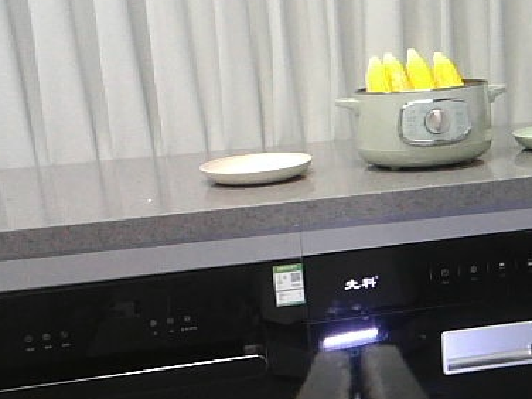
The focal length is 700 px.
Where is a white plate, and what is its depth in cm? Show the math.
Pixel: (235, 171)
Opposite edges: (203, 172), (309, 164)
Size in pixels = √((309 − 203)² + (172 − 164)²) = 106 px
Physical size ≈ 17.8 cm
Distance from the camera = focal length × physical size / size in pixels = 700 × 17.8 / 106 = 117.5 cm
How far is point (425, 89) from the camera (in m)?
1.202
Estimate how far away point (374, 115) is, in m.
1.235
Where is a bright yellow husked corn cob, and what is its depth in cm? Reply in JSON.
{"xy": [446, 74], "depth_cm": 129.9}
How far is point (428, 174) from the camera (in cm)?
118.0
